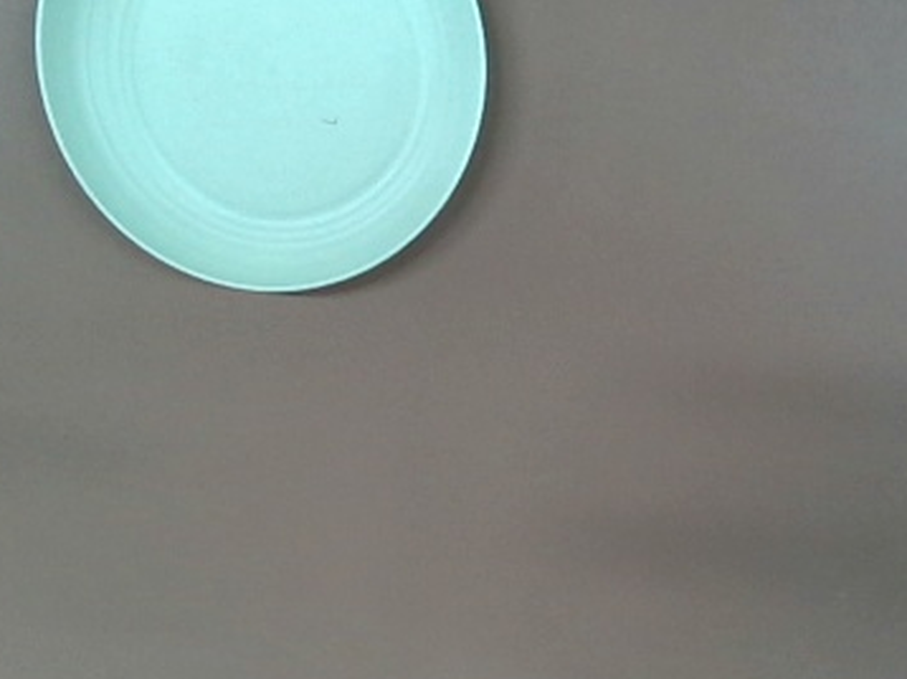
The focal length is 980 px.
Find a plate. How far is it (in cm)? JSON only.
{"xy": [262, 36], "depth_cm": 50.1}
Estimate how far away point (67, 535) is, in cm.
58.2
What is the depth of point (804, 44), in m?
0.507
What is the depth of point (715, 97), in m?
0.514
